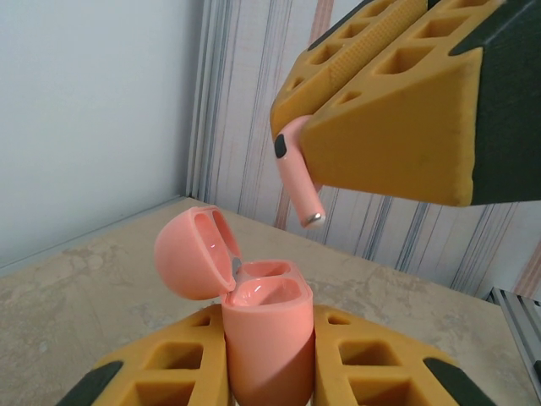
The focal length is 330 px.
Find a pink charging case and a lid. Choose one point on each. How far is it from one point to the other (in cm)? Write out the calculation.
Pink charging case: at (267, 304), depth ≈ 7.0 cm
Lid: at (196, 249), depth ≈ 6.8 cm
Difference across the image ≈ 1.9 cm
Depth difference = 7.0 - 6.8 = 0.2 cm
Straight-line distance = sqrt(difference across the image^2 + depth difference^2) = sqrt(1.9^2 + 0.2^2) = 1.9 cm
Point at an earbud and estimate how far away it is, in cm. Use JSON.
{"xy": [297, 182], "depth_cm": 7.8}
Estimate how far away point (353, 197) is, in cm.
73.6
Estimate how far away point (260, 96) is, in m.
0.765
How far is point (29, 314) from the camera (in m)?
0.404
